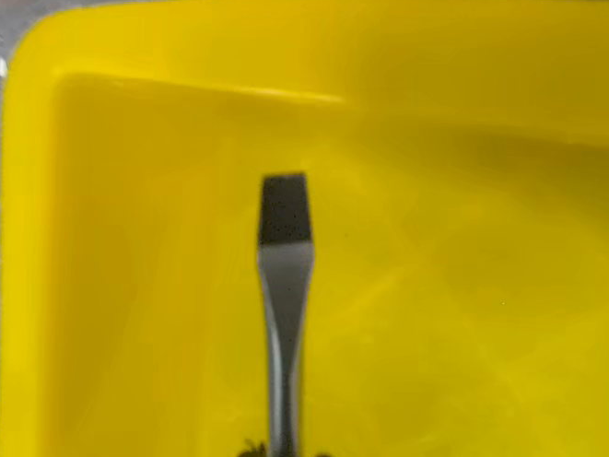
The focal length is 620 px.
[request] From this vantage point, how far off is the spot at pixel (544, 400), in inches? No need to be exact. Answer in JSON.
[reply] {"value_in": 6}
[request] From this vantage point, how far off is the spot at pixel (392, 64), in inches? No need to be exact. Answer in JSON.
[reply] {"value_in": 3}
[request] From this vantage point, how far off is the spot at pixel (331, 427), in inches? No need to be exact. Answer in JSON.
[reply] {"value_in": 7}
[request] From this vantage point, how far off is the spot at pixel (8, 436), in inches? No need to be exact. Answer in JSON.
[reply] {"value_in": 4}
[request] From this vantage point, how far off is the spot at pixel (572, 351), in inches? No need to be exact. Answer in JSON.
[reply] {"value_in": 6}
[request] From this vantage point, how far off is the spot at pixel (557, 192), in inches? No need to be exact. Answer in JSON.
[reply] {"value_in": 6}
